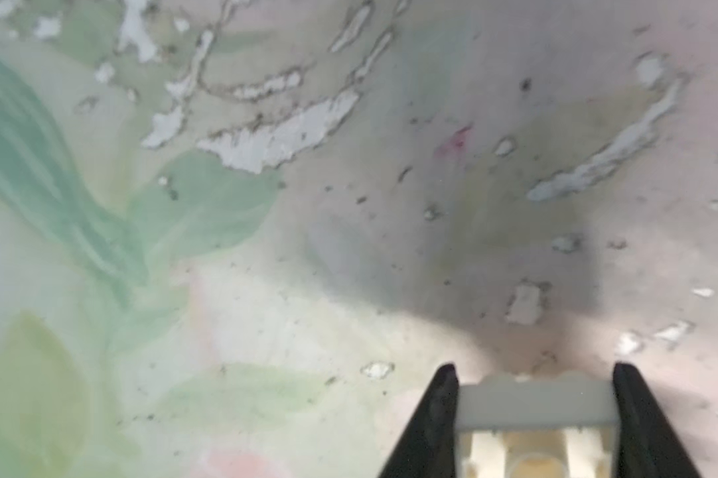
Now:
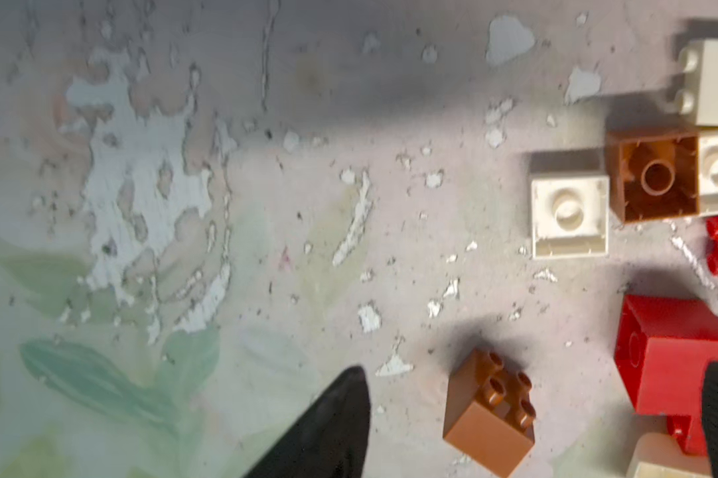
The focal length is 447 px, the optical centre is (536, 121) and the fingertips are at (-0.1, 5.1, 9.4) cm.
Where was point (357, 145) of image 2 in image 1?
[702, 25]
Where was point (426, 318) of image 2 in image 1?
[607, 350]
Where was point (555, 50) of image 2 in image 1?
out of view
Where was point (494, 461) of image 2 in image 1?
out of view
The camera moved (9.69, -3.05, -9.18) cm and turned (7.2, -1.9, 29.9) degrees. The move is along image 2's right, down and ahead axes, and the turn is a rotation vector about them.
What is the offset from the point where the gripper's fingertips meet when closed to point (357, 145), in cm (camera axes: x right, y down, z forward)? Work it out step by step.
In image 1: (702, 25)
Lens distortion: small
Corrected for the turn = (702, 25) rotated by (-7.2, 1.9, -29.9) degrees = (658, 8)
Parallax in x = 658 - 357 = 301 px
Pixels from centre = 658 - 536 = 122 px
Depth = (focal length * move right - pixels from centre * move ahead) / parallax = (447 * 9.69 - 122 * (-9.18)) / 301 = (4331.43 - (-1119.96)) / 301 = 5451.39 / 301 = 18.1 cm
Right of the camera = (x - centre x) * depth / focal length = (357 - 536) * 18.1 / 447 = -7.2 cm
Down from the camera = (y - centre y) * depth / focal length = (145 - 121) * 18.1 / 447 = 1.0 cm
Offset = (right, down, depth) - fingertips = (-7.2, 1.0, 18.1) - (-0.1, 5.1, 9.4) = (-7.1, -4.1, 8.7) cm
Would closing now pinch that exact spot? no
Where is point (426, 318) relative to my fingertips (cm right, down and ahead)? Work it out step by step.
In image 1: (607, 350)
Lens distortion: small
Corrected for the turn = (607, 350) rotated by (-7.2, 1.9, -29.9) degrees = (756, 349)
Parallax in x = 756 - 426 = 330 px
Pixels from centre = 756 - 536 = 220 px
Depth = (focal length * move right - pixels from centre * move ahead) / parallax = (447 * 9.69 - 220 * (-9.18)) / 330 = (4331.43 - (-2019.6)) / 330 = 6351.03 / 330 = 19.2 cm
Right of the camera ~ -4.7 cm
Down from the camera ~ 7.8 cm
Offset = (right, down, depth) - fingertips = (-4.7, 7.8, 19.2) - (-0.1, 5.1, 9.4) = (-4.6, 2.7, 9.8) cm
Would closing now pinch that exact spot? no
